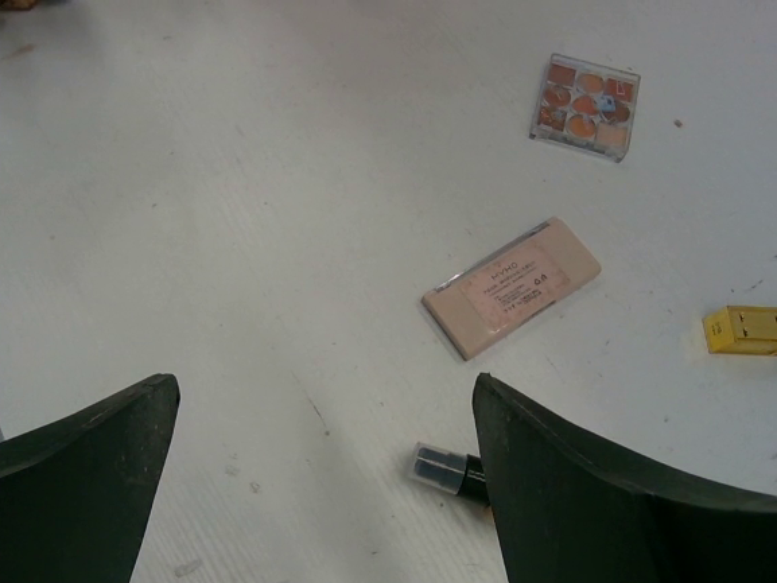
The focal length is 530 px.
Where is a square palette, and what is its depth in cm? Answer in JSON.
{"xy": [586, 100], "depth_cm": 36.9}
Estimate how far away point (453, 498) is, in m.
0.28
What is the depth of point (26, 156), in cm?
35.3
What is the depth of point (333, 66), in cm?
38.3
